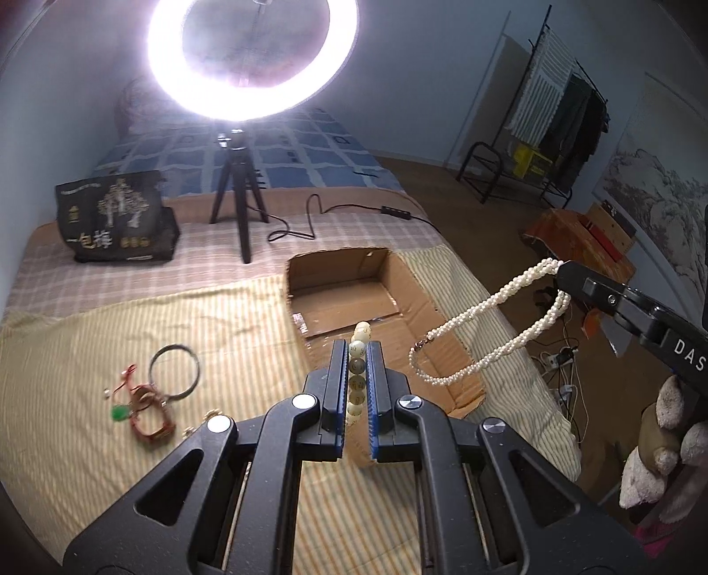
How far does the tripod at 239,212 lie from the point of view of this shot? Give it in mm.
Roughly 384 millimeters
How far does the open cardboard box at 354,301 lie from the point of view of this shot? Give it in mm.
Roughly 397 millimeters
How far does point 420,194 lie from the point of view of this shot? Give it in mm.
Roughly 1564 millimeters
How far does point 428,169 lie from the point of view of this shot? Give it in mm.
Roughly 1938 millimeters
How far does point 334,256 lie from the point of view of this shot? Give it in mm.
Roughly 378 millimeters
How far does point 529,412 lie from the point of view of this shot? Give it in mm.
Roughly 325 millimeters
